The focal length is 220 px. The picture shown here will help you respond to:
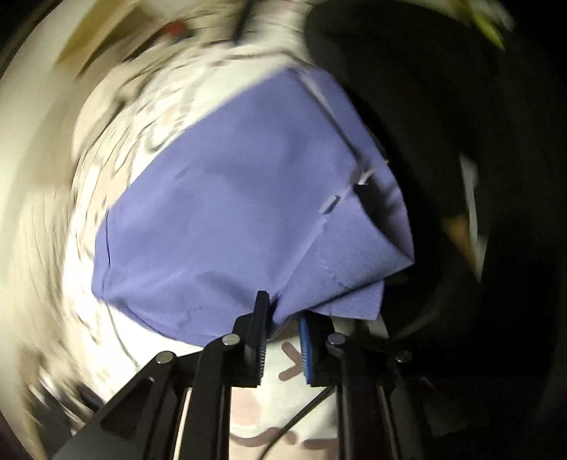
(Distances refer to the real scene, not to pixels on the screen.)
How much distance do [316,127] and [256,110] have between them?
0.068 meters

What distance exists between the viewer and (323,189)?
15.6cm

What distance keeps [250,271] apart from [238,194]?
0.065m

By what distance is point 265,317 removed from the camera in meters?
0.097

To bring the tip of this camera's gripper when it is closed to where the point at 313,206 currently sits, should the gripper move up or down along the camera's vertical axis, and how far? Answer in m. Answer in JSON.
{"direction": "up", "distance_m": 0.061}

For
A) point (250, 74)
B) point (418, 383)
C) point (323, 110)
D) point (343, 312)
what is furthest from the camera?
point (250, 74)

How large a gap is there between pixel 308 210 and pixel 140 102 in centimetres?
62.2

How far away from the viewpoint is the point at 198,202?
0.634ft

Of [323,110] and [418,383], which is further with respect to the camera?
[323,110]

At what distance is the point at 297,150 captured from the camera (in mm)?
167

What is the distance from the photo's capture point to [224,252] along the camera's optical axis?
177 millimetres

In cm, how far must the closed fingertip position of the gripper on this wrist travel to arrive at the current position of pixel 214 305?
6.9

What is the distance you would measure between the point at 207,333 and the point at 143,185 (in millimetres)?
198

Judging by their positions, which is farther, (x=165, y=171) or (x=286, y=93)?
(x=165, y=171)

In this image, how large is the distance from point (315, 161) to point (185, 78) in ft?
1.316

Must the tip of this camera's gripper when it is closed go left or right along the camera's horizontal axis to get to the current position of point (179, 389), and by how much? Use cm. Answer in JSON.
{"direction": "left", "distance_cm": 3.8}

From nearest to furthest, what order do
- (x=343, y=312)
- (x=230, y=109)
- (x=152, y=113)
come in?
(x=343, y=312) → (x=230, y=109) → (x=152, y=113)

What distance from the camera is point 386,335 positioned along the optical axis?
122 mm

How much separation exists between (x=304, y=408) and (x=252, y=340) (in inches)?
3.41

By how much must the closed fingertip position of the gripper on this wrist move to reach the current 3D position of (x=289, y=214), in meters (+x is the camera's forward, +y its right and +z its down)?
(0.032, 0.006, -0.055)

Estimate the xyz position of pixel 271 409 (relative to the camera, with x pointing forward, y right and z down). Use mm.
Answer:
(125, -7, 122)

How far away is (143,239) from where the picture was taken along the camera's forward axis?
0.212m

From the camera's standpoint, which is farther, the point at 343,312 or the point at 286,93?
the point at 286,93

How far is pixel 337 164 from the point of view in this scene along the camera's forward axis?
153 millimetres

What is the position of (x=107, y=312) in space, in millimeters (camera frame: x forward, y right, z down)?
(266, -293, 118)

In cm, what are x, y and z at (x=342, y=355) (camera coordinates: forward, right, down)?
(7.1, 2.3, 4.2)

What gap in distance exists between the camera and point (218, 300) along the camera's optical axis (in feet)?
0.553
